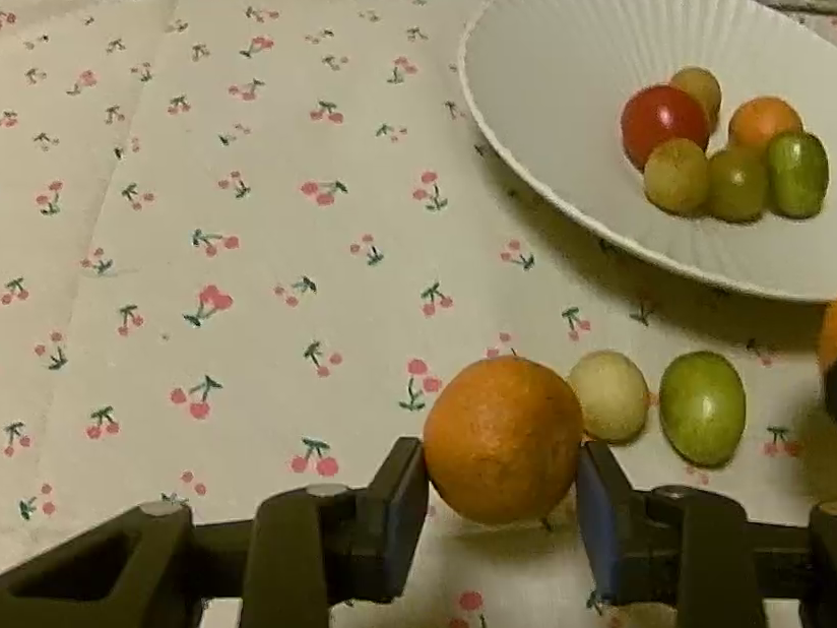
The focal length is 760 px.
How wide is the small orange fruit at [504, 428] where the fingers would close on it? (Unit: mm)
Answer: 31 millimetres.
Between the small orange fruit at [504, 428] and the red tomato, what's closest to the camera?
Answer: The small orange fruit.
